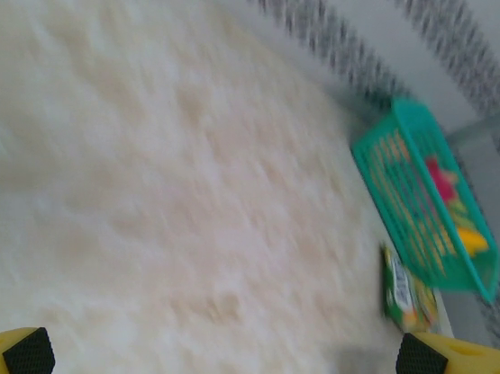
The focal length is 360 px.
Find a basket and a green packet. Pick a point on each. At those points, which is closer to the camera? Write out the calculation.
Basket: at (391, 155), depth ≈ 58.9 cm
Green packet: at (409, 301), depth ≈ 51.7 cm
Compare the depths: 51.7 < 58.9
Closer: green packet
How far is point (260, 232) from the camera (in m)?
0.390
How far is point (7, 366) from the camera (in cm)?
7.6
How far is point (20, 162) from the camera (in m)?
0.241
